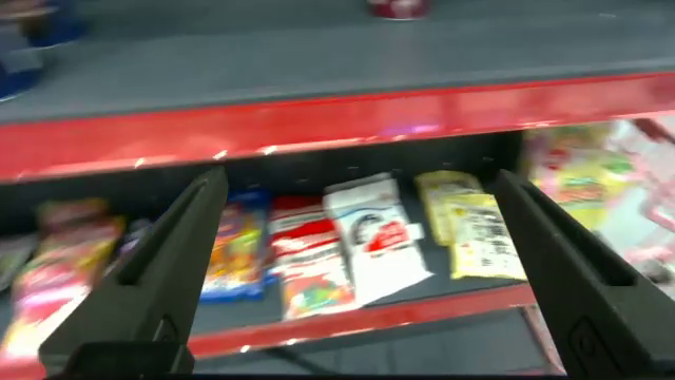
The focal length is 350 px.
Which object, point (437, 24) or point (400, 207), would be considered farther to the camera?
point (400, 207)

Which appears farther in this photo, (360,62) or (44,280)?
(44,280)

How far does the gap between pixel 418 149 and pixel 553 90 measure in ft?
1.452

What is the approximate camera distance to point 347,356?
90.7cm

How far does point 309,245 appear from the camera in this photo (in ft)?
2.021

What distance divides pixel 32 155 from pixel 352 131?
0.807ft

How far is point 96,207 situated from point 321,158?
18.59 inches

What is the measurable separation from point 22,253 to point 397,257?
69.6cm

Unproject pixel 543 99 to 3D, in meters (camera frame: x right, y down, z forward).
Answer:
(0.175, -0.083, 0.289)

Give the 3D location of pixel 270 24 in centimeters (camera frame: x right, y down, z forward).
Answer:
(-7.4, -19.5, 38.6)

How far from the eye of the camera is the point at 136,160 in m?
0.269

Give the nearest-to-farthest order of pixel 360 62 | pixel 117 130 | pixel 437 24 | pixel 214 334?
pixel 117 130
pixel 360 62
pixel 437 24
pixel 214 334

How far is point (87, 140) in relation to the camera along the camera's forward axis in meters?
0.262

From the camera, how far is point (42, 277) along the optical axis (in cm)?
58.4

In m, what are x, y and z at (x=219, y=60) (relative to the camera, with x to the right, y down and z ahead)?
(-0.109, -0.129, 0.322)

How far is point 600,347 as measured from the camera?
7.4 cm

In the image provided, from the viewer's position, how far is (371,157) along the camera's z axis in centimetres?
72.7

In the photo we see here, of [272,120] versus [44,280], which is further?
[44,280]

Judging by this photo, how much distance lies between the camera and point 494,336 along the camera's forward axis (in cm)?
94.1

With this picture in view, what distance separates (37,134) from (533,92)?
15.42 inches

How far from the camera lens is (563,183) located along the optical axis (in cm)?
57.5

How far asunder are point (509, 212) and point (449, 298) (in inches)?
20.96

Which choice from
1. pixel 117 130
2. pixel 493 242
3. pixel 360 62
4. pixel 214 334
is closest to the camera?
pixel 117 130
